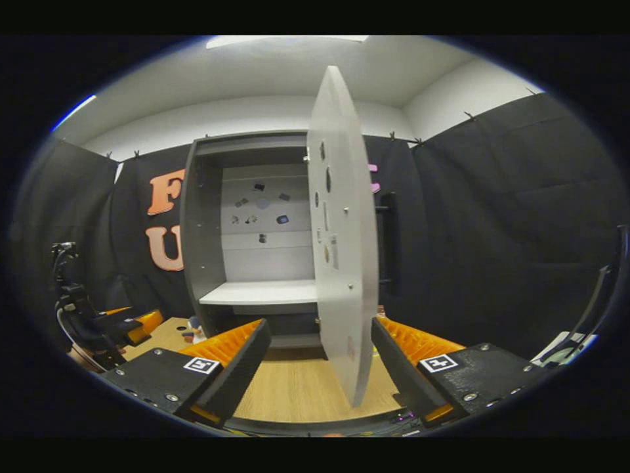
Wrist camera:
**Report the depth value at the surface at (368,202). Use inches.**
About 7.1 in

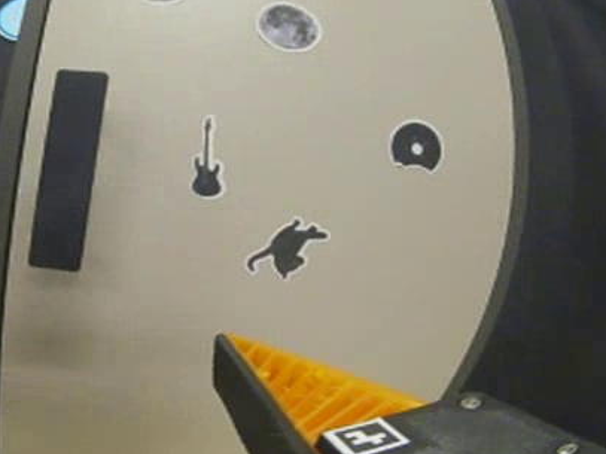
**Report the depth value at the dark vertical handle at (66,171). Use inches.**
About 9.9 in

